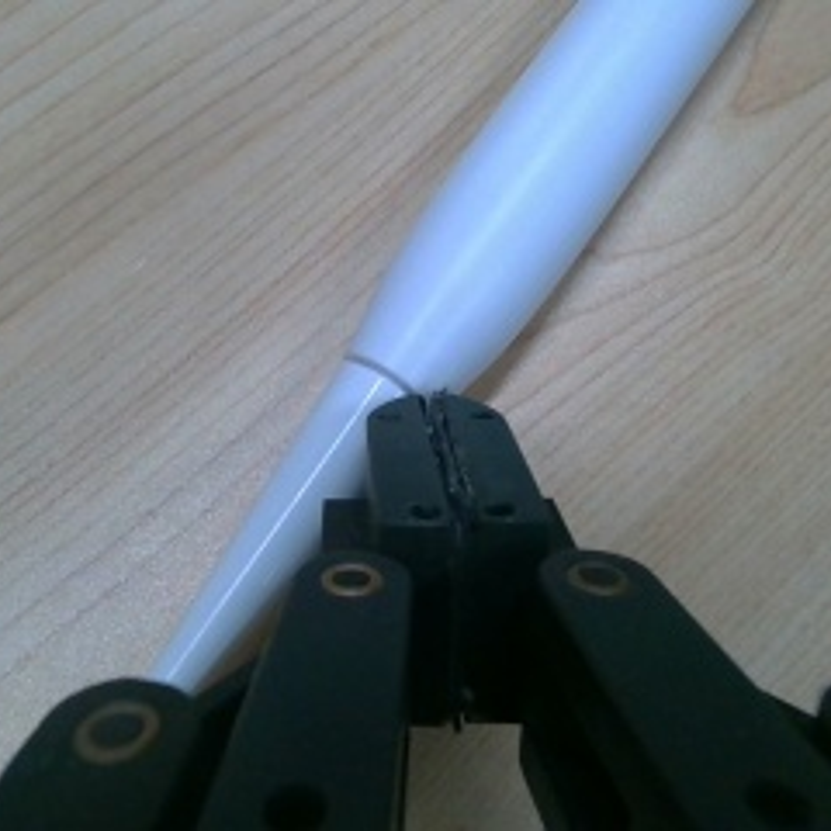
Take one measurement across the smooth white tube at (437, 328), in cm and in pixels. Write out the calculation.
Real span: about 1.7 cm
Edges: (383, 290), (485, 361)
Span in pixels = sqrt((485 - 383)^2 + (361 - 290)^2) = 124 px
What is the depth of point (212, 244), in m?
0.134
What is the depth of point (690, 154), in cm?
13.8
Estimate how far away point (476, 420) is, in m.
0.094
